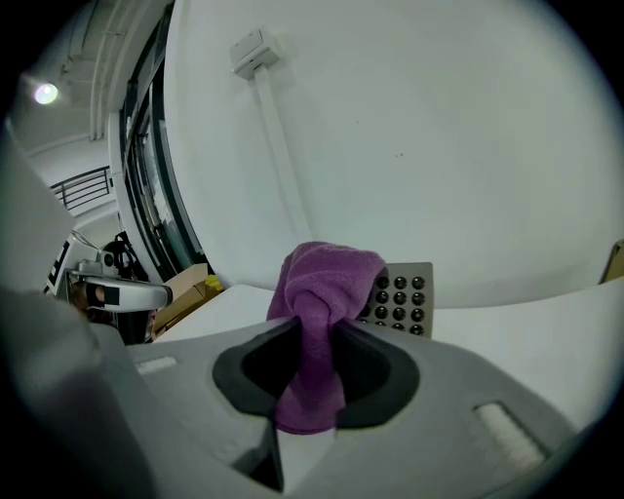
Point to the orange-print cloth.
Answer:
can't see any orange-print cloth
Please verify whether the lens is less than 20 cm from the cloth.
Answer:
yes
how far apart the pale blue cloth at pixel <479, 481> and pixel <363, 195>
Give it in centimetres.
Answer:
can't see any pale blue cloth
